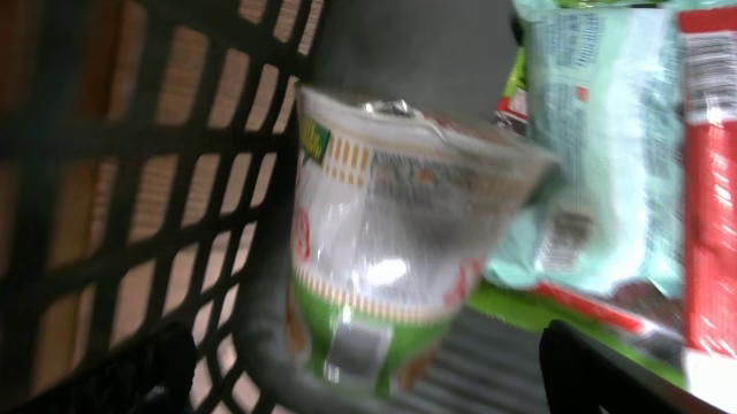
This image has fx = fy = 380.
### If y coordinates were measured upward from the bottom edge of the photo, which of the packet located at column 418, row 179 or the printed barcode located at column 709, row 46 would have the smaller y?
the packet

### If things can only be pushed rightward in the camera's view, which of the printed barcode or the packet located at column 418, row 179 should be pushed to widen the gap between them?
the printed barcode

### Which side of the printed barcode needs a block so the packet located at column 418, row 179 can't slide sideways into it, right or left, from the camera's view?
left

